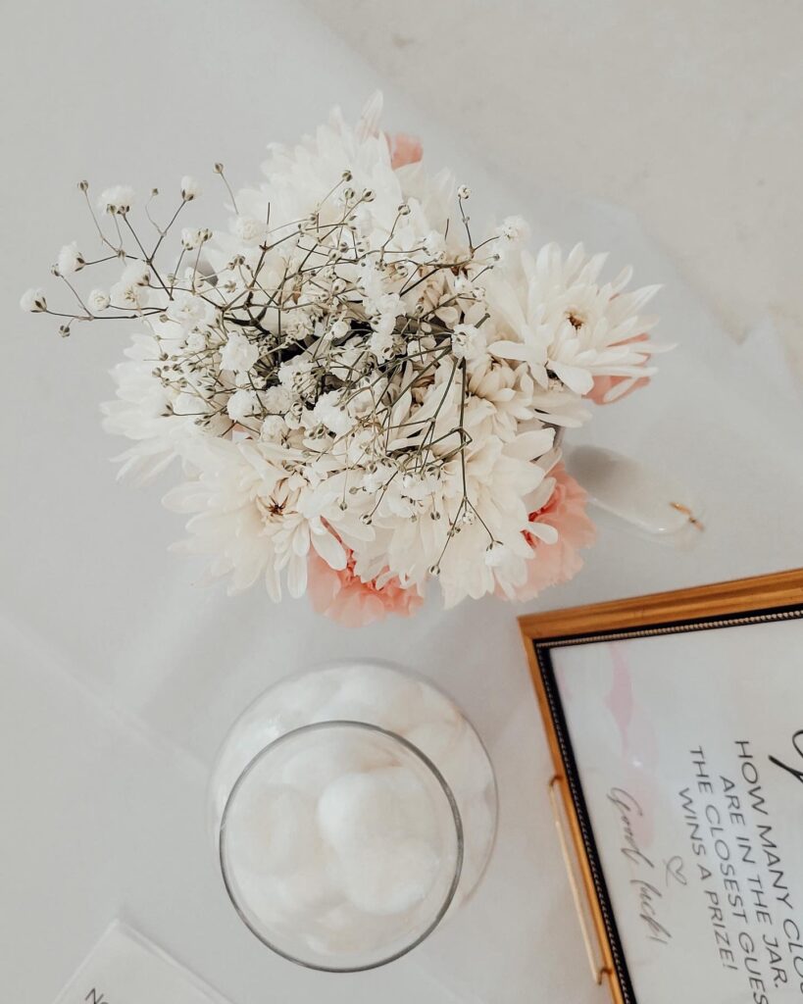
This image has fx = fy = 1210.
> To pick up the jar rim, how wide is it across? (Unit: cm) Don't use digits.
Twelve centimetres.
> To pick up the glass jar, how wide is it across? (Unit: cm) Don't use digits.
Fifteen centimetres.
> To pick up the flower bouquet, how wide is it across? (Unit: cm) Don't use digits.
Twenty-three centimetres.
